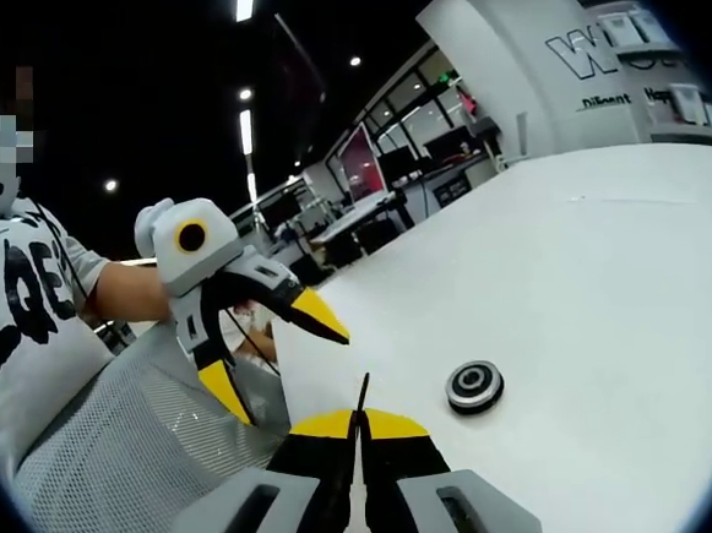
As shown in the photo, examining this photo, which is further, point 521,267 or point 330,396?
point 521,267

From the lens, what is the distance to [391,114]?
3809 millimetres

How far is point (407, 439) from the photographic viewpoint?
73 millimetres

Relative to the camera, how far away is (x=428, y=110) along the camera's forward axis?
3188 mm

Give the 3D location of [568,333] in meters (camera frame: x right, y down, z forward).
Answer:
(0.178, 0.054, 0.158)

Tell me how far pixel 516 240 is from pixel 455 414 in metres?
0.304

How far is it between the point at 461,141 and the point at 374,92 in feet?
5.504

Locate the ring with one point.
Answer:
(362,397)

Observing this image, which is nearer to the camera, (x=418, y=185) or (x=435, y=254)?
(x=435, y=254)

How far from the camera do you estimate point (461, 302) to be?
296mm

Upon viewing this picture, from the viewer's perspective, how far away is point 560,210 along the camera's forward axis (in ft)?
1.162

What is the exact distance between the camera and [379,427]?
0.268ft

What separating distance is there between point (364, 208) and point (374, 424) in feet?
2.526

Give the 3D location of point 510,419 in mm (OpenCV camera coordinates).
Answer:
(105, 102, 130)

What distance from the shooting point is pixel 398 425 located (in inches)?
3.26

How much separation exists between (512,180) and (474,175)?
1.595m

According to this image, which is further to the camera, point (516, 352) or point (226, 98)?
point (226, 98)

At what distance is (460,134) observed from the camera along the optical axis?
239.8 centimetres
